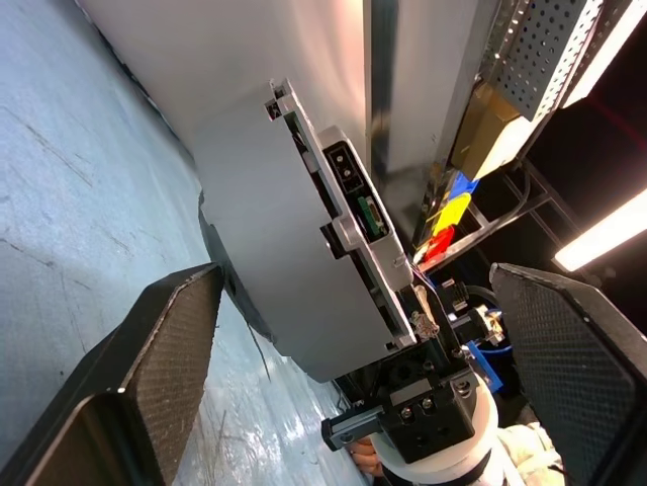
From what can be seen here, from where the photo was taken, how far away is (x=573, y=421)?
71mm

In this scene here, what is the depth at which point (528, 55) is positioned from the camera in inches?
20.04

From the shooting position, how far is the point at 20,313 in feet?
0.411

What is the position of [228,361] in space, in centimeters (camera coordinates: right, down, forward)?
(-7.1, 8.5, 29.8)

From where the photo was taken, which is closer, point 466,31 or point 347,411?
point 347,411

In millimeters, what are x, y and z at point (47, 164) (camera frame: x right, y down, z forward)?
(-136, -41, 193)

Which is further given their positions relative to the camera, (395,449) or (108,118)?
(108,118)

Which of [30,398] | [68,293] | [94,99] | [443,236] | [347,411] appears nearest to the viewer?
[30,398]

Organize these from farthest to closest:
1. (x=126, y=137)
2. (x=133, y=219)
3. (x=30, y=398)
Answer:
(x=126, y=137) > (x=133, y=219) > (x=30, y=398)

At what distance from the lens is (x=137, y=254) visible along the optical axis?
0.794 feet

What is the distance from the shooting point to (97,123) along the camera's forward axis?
0.303 m

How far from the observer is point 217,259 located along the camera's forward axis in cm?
10.4

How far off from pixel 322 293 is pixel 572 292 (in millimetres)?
51

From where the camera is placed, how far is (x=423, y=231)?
972mm

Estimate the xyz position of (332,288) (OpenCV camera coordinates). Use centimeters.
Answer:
(0.2, 1.0, 9.4)

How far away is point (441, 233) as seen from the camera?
105.4 centimetres

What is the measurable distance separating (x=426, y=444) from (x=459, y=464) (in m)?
0.021

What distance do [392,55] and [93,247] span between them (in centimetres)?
67.3

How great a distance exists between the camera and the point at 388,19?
675mm

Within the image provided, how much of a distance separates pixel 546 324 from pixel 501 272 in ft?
0.072

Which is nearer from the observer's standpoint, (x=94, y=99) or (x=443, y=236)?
(x=94, y=99)

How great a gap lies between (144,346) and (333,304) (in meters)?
0.045

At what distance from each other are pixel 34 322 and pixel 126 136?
28.0cm
